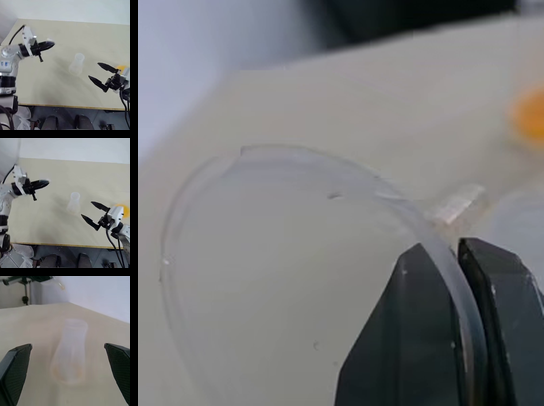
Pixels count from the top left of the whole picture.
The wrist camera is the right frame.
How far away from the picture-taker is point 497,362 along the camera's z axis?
0.201ft

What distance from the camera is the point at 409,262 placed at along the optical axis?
7.6cm

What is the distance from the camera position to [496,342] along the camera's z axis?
0.208 feet

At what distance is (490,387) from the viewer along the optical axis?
6.2cm

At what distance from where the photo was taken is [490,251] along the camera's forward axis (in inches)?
3.24

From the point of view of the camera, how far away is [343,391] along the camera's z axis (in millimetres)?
61
